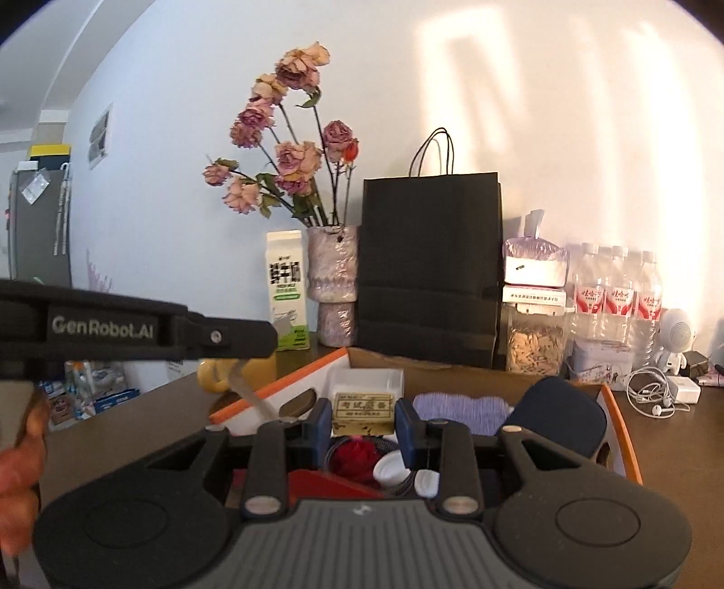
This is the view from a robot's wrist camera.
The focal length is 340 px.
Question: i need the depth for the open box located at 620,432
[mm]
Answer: 208 mm

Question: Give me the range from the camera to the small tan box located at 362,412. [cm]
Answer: 12.8 cm

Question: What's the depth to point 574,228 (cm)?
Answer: 51.6 cm

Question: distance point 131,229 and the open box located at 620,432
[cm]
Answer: 169.6 cm

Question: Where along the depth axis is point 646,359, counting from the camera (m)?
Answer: 0.456 m

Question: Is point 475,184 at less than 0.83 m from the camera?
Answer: yep

